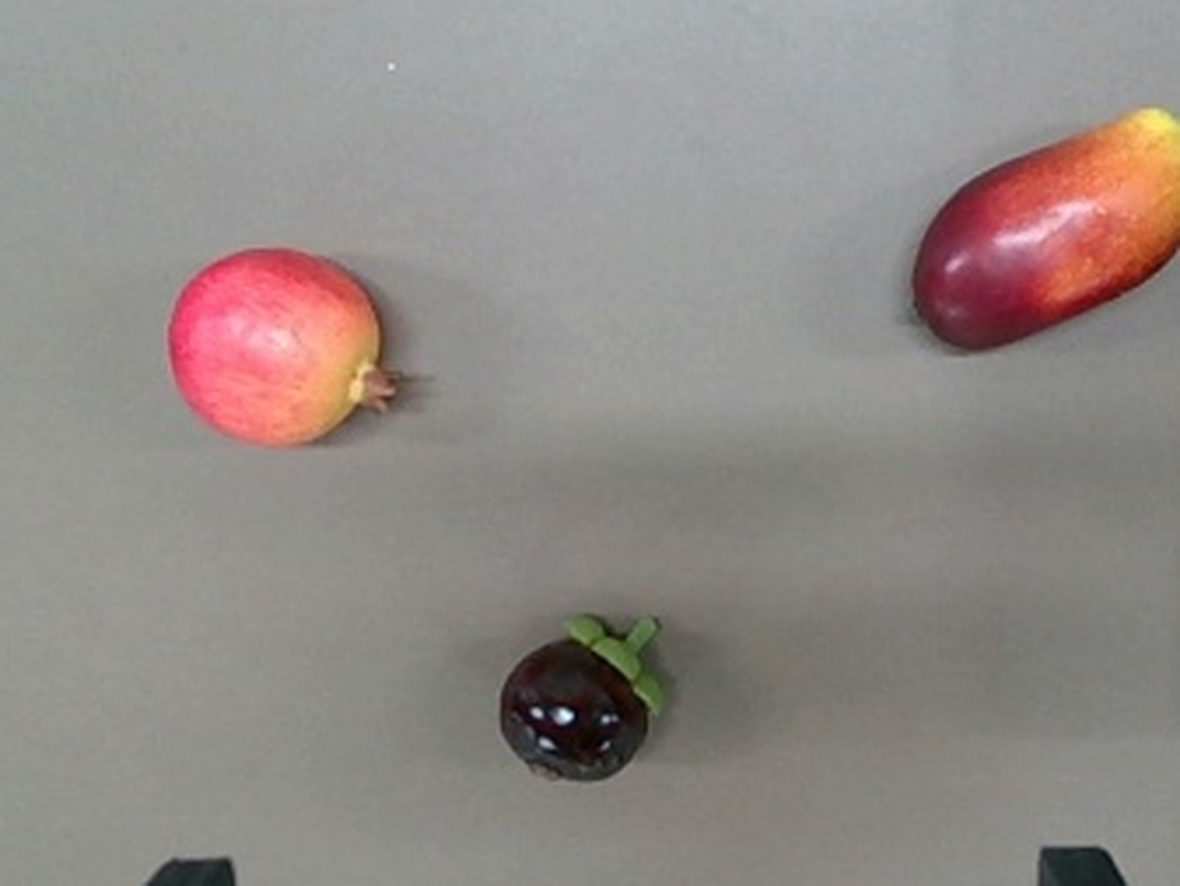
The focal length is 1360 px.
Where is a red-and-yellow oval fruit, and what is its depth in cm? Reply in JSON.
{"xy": [1066, 225], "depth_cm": 49.2}
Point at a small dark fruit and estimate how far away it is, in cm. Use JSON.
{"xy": [575, 709], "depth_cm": 53.5}
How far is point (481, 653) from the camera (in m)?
0.588
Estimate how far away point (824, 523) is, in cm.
57.3
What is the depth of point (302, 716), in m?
0.596
